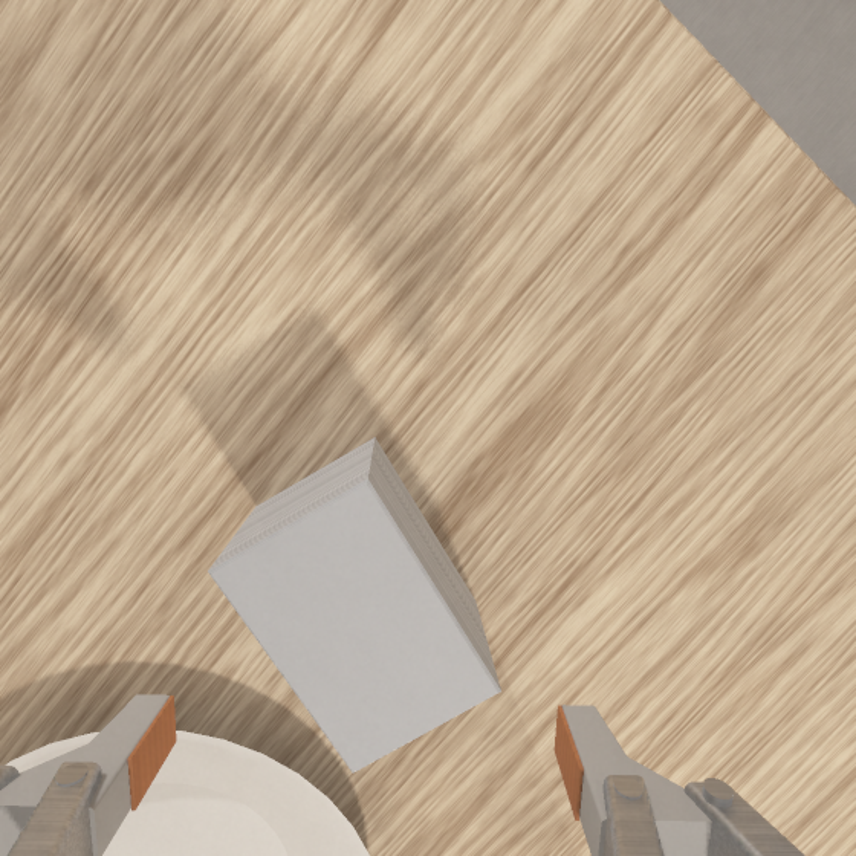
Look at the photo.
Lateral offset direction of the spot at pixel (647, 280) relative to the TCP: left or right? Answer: right
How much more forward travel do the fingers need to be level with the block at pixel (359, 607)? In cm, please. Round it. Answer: about 4 cm
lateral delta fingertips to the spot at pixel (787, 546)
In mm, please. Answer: right 154 mm
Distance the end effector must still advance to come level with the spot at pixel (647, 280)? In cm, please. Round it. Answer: about 10 cm
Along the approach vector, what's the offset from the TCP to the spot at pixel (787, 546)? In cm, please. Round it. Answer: about 10 cm
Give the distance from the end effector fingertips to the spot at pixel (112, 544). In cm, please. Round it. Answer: about 14 cm
